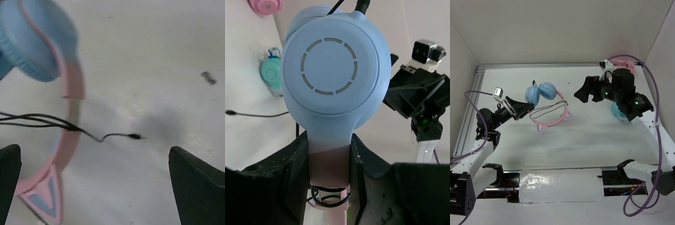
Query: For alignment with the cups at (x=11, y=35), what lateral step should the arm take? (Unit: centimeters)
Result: 7.4 cm left to line up with the cups at (x=11, y=35).
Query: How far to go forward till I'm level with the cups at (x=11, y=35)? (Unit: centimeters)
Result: 11.4 cm from the fingertips.
